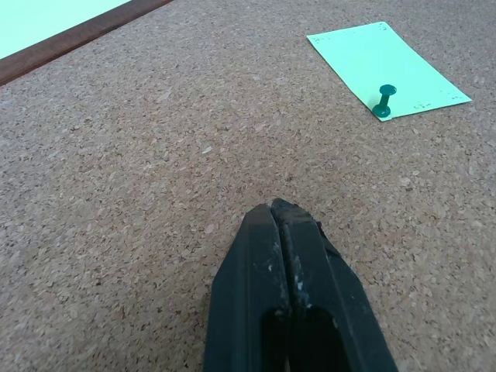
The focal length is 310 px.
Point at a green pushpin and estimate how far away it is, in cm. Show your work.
Position in the image: (381, 110)
Opposite edges: (379, 117), (390, 85)
Size in pixels = √((390 − 379)² + (117 − 85)²) = 34 px
Actual size ≈ 1.4 cm
Distance = focal length × actual size ÷ size in pixels = 310 × 1.4 ÷ 34 = 12.8 cm
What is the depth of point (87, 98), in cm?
14.2
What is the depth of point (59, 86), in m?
0.15
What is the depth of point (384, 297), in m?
0.09
